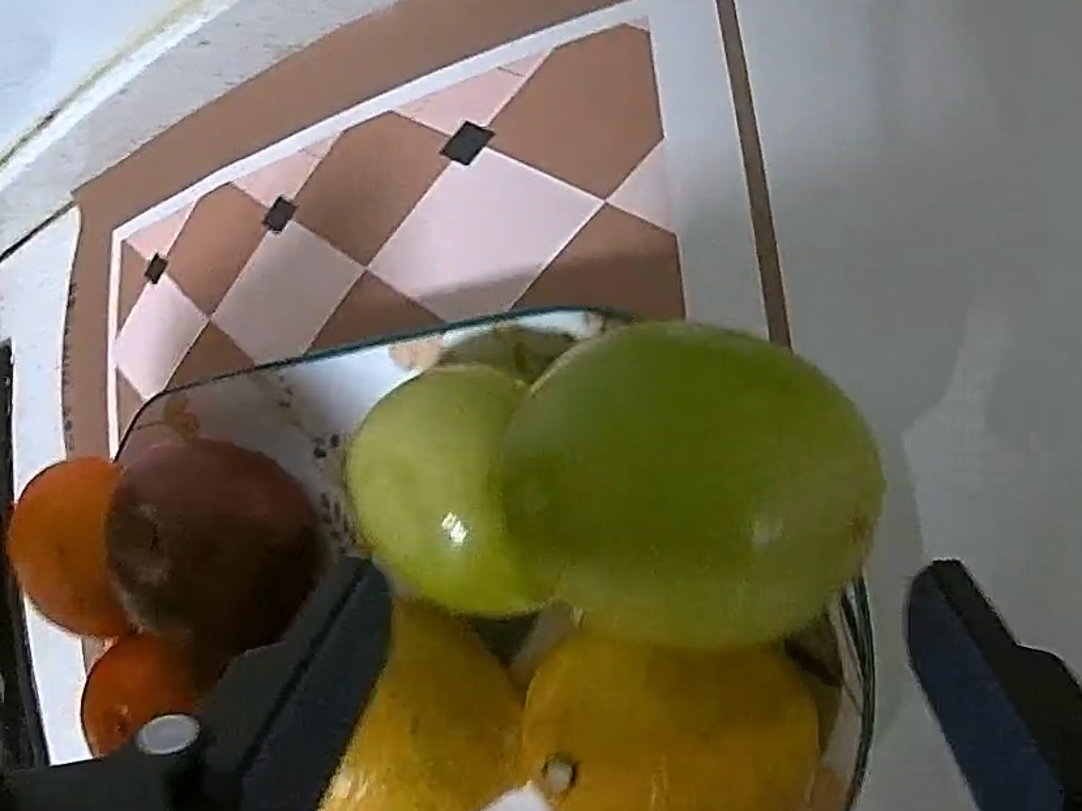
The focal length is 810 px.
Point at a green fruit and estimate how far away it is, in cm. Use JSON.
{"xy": [691, 485], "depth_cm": 11.1}
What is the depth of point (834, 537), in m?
0.116
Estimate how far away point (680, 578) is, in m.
0.113
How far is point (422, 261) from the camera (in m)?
0.233
